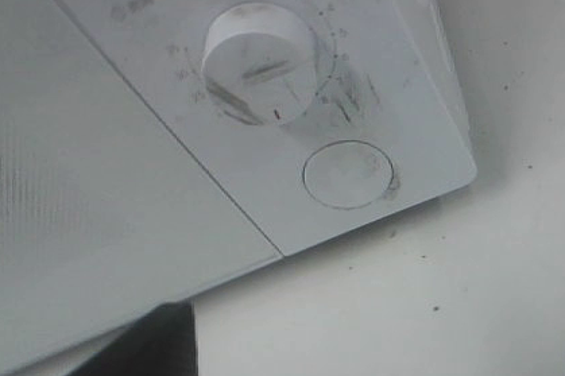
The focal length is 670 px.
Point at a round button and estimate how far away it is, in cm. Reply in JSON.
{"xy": [344, 175], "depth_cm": 26.6}
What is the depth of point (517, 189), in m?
0.287
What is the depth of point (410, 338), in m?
0.258
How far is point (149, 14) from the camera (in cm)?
21.5
